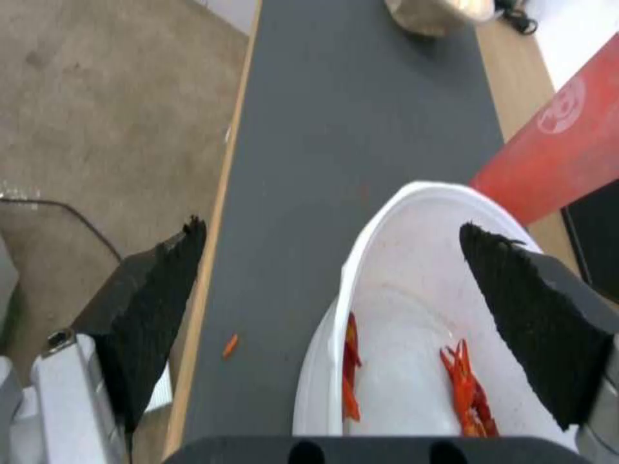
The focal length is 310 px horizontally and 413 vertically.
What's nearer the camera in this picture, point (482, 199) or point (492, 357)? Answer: Closer: point (482, 199)
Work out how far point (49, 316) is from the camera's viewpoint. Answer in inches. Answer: It's 30.3 inches away.
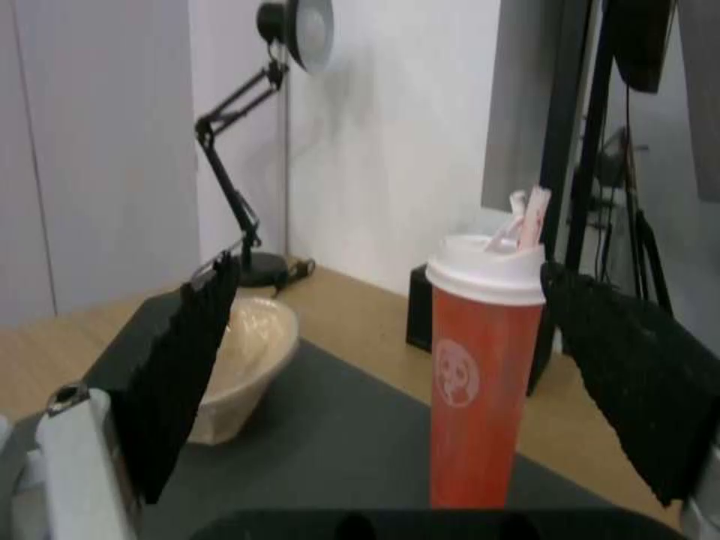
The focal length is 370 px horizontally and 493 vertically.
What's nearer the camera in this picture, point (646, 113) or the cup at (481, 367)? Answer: Closer: the cup at (481, 367)
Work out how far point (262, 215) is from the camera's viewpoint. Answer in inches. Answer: It's 40.5 inches away.
